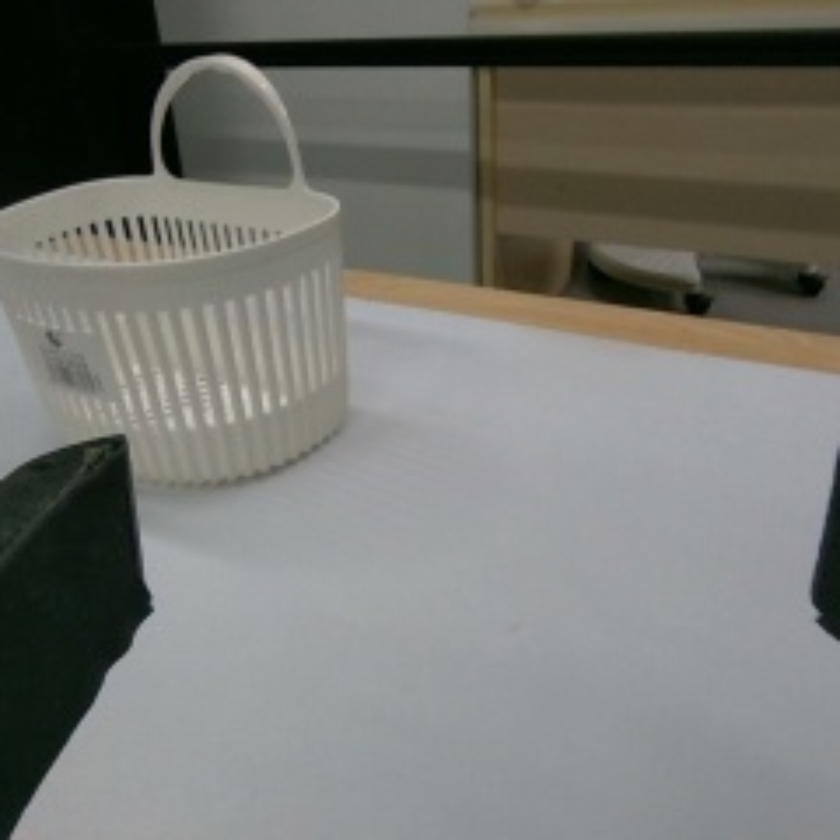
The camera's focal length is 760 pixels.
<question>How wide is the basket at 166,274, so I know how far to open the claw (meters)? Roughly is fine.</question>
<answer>0.14</answer>
